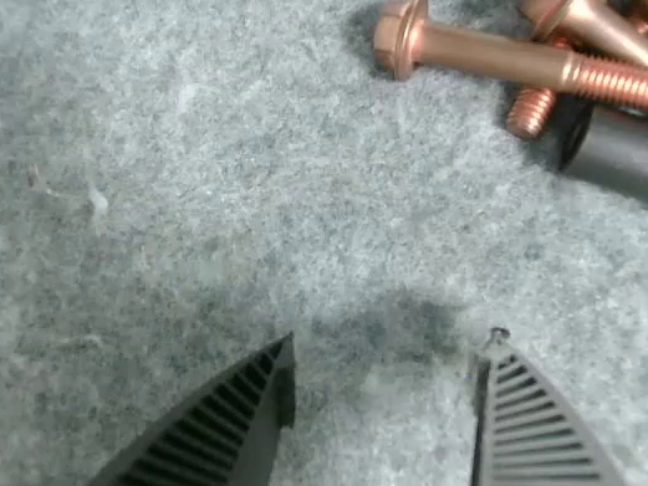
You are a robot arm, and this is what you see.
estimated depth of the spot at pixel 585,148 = 0.123 meters
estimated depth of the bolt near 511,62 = 0.127 meters
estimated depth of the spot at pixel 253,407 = 0.104 meters
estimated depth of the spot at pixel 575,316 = 0.128 meters
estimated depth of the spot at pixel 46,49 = 0.147 meters
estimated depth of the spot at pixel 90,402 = 0.134 meters
